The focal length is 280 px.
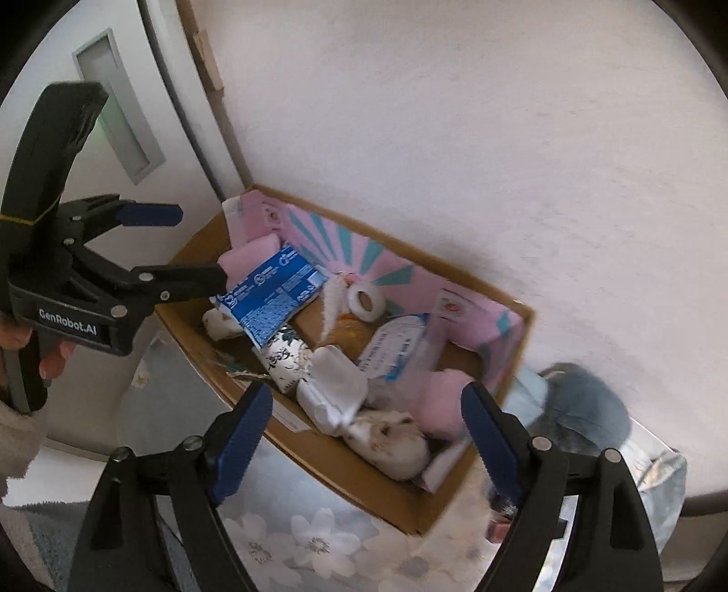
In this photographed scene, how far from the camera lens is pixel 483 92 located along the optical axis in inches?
4.59

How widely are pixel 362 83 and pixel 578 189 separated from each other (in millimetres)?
162

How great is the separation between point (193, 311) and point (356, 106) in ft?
0.90

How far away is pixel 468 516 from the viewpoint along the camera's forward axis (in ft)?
0.57

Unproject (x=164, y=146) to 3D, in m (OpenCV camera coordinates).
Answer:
(-0.218, -0.178, 0.216)

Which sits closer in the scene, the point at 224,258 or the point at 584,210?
the point at 584,210

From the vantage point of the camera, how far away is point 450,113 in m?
0.14

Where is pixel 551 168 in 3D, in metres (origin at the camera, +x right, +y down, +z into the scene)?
(0.113, -0.082, 0.122)

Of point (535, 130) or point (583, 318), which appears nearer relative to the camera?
point (535, 130)

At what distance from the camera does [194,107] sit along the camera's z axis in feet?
0.69

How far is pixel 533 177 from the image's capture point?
0.14 m

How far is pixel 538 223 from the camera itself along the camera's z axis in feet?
0.51

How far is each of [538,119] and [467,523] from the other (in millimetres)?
294

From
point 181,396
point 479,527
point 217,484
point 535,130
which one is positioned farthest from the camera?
point 181,396

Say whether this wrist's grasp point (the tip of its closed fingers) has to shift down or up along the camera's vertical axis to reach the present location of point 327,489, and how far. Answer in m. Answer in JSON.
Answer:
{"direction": "down", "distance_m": 0.117}

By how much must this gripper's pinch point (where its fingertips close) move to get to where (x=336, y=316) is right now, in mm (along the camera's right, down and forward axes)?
(-24, -28, 138)

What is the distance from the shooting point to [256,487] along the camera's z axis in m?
0.20

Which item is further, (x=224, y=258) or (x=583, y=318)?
(x=224, y=258)

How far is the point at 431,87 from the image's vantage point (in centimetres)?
13.3

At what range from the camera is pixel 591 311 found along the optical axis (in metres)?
0.16

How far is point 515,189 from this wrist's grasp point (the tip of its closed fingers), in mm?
151

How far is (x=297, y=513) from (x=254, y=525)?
0.05 m

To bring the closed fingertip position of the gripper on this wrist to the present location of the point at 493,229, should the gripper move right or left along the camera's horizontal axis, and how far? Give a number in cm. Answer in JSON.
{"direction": "right", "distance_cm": 9.7}

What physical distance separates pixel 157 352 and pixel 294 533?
0.26m

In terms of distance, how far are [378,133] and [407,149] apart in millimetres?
27

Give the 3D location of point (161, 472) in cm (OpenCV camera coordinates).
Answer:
(-5.5, 4.5, 5.2)

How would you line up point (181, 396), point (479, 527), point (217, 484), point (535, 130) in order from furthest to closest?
point (181, 396) > point (479, 527) > point (535, 130) > point (217, 484)
